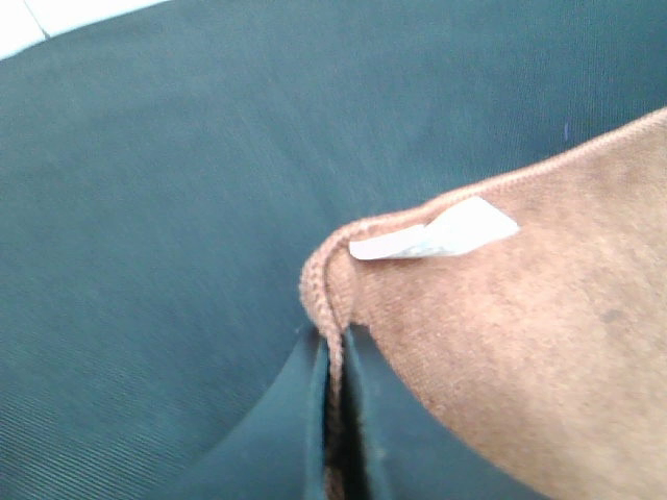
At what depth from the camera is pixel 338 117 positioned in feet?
1.29

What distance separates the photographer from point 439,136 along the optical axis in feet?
1.16

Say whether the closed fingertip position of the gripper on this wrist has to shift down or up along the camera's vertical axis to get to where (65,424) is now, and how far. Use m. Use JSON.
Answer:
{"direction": "down", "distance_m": 0.069}

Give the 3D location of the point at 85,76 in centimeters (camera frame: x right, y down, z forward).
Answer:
(-22.8, -14.0, 48.3)

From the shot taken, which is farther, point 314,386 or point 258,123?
point 258,123

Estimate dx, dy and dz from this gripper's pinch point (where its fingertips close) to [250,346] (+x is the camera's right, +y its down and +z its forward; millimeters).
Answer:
(-44, 33, 159)

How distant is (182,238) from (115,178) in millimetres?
89

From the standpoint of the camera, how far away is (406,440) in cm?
7.3

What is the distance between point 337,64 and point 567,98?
17.8cm

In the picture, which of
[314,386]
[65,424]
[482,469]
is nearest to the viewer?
[482,469]

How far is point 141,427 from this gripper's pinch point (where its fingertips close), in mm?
183

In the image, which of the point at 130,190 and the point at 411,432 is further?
the point at 130,190

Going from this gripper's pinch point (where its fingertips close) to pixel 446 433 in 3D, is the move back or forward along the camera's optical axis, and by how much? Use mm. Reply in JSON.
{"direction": "back", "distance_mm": 46}

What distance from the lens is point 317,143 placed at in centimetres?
37.8

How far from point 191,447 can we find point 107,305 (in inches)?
4.20

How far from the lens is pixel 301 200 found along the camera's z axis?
1.128 ft

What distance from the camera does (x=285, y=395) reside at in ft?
0.28

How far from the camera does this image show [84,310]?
30.9 cm

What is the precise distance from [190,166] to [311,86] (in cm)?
11.8

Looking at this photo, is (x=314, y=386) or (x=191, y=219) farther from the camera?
(x=191, y=219)

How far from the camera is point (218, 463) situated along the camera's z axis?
6.6 centimetres

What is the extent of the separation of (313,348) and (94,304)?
0.826 feet

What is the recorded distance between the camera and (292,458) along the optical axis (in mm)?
67

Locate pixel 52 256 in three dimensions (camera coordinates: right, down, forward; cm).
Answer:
(-18.4, 1.9, 34.2)

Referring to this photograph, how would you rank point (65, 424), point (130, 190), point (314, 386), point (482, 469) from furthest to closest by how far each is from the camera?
point (130, 190) → point (65, 424) → point (314, 386) → point (482, 469)

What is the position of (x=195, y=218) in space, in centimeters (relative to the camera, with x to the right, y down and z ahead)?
(-9.1, -0.6, 34.6)

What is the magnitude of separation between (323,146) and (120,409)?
0.21 m
